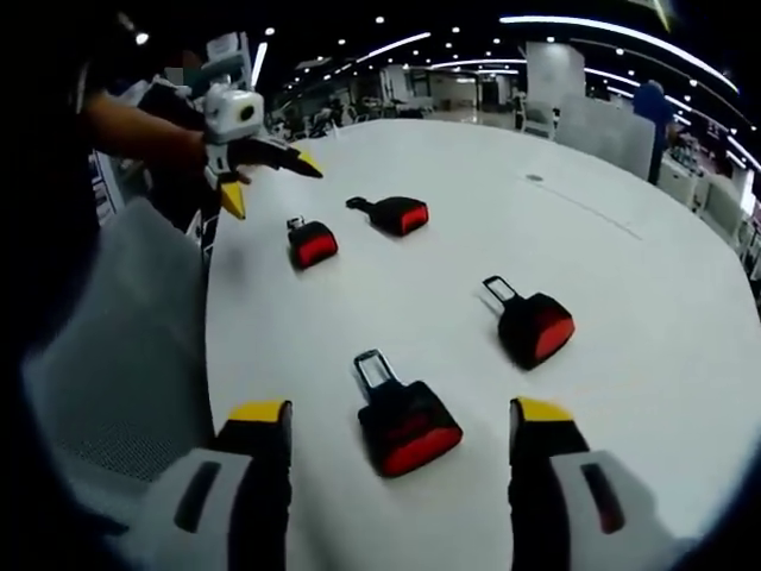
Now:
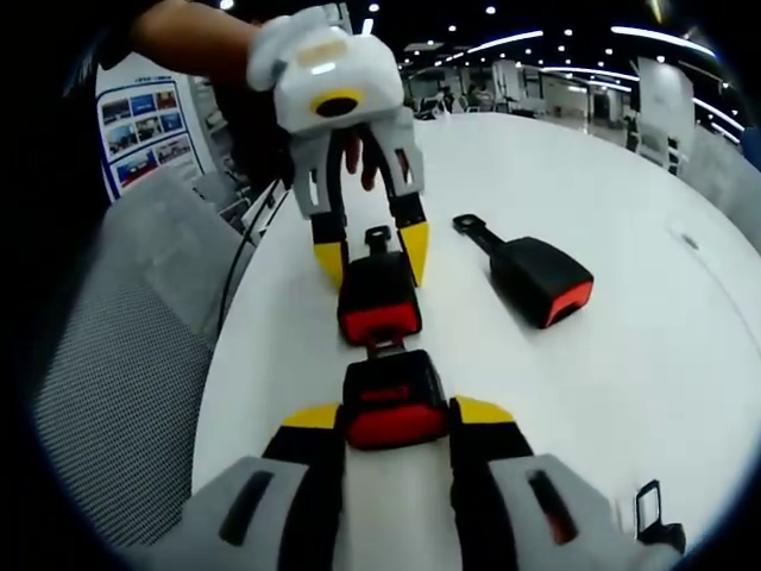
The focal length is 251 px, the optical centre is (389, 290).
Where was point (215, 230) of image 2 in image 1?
[181, 241]
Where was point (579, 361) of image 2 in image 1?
[429, 244]
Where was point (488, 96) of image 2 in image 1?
[375, 103]
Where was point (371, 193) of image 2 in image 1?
[287, 200]
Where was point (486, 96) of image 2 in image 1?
[374, 103]
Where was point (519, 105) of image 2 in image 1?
[406, 106]
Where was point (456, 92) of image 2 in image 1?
[345, 103]
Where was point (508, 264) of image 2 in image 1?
[378, 213]
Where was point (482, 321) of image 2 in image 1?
[369, 242]
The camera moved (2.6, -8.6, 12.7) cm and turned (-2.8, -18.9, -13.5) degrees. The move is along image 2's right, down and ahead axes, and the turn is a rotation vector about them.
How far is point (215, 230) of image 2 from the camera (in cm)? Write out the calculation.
Same point in image 1: (181, 241)
Lens distortion: too large to triangulate
Depth by eye ≈ 26.8 cm
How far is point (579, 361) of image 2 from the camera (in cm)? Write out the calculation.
Same point in image 1: (429, 244)
Lens distortion: too large to triangulate
Depth by eye ≈ 11.7 cm
